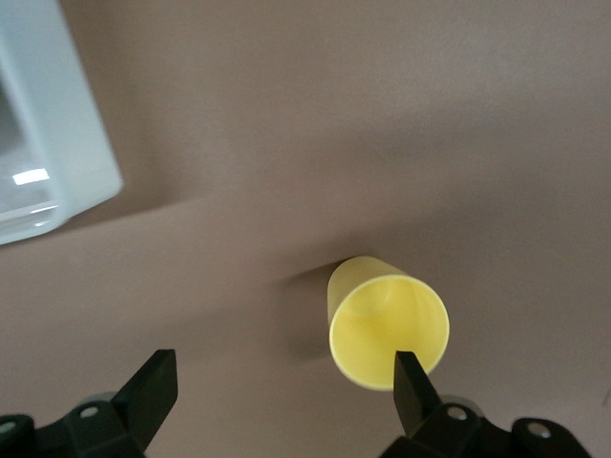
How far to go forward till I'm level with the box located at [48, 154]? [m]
0.023 m.
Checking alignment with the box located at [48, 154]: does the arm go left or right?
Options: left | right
left
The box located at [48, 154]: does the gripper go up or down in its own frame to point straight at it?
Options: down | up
up
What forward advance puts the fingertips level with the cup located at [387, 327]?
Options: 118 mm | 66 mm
118 mm
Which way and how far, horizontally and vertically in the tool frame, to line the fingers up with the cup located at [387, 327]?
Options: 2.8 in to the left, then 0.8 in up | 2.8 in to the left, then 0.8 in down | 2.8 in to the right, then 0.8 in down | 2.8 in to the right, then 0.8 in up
2.8 in to the right, then 0.8 in down
